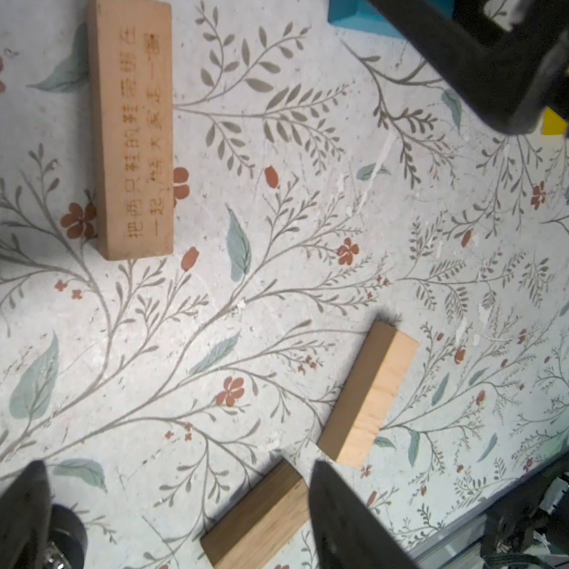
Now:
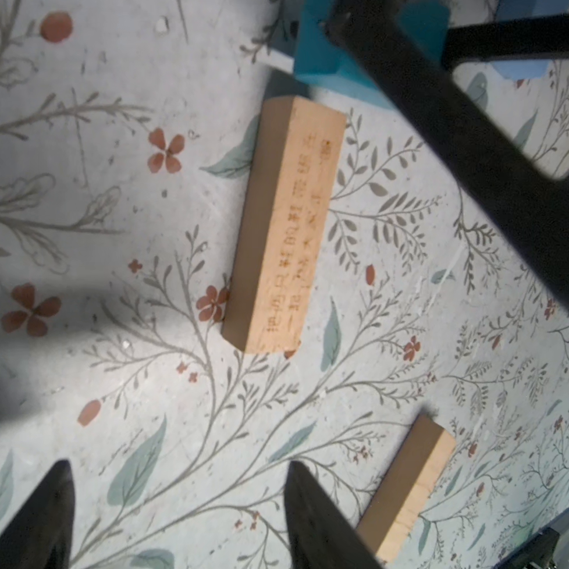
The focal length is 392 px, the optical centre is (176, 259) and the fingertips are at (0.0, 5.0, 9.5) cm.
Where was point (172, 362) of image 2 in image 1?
[48, 280]
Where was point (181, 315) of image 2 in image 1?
[45, 234]
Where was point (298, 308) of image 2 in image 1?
[162, 211]
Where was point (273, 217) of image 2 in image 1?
[104, 121]
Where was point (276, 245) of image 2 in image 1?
[116, 149]
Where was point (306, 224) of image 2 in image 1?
[148, 124]
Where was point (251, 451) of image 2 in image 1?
[166, 364]
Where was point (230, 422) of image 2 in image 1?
[133, 336]
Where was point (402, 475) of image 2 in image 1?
[359, 381]
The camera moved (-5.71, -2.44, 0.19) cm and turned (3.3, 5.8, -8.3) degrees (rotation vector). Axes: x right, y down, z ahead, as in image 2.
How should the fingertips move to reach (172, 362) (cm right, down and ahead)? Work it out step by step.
In image 1: (48, 280)
Lens distortion: small
Without the rotation = (48, 280) rotated by (-3.3, -5.8, 8.3) degrees = (-1, 281)
Shift in x = -1 - 172 = -173 px
Pixels from centre = -1 - 176 = -177 px
Depth = (focal length × move right - pixels from centre × move ahead) / shift = (392 × (-5.71) - (-177) × 0.19) / (-173) = (-2238.32 - (-33.63)) / (-173) = -2204.69 / (-173) = 12.7 cm
Right of the camera ≈ -0.1 cm
Down from the camera ≈ 3.1 cm
Offset = (right, down, depth) - fingertips = (-0.1, 3.1, 12.7) - (0.0, 5.0, 9.5) = (-0.1, -1.9, 3.2) cm
Would closing now pinch that exact spot? no
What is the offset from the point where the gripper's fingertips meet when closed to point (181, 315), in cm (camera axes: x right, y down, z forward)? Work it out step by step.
In image 1: (45, 234)
Lens distortion: small
Without the rotation = (45, 234) rotated by (-3.3, -5.8, 8.3) degrees = (3, 234)
Shift in x = 3 - 181 = -178 px
Pixels from centre = 3 - 176 = -173 px
Depth = (focal length × move right - pixels from centre × move ahead) / shift = (392 × (-5.71) - (-173) × 0.19) / (-178) = (-2238.32 - (-32.87)) / (-178) = -2205.45 / (-178) = 12.4 cm
Right of the camera = (x - centre x) × depth / focal length = (181 - 176) × 12.4 / 392 = 0.2 cm
Down from the camera = (y - centre y) × depth / focal length = (315 - 259) × 12.4 / 392 = 1.8 cm
Offset = (right, down, depth) - fingertips = (0.2, 1.8, 12.4) - (0.0, 5.0, 9.5) = (0.2, -3.2, 2.9) cm
Would closing now pinch that exact spot? no
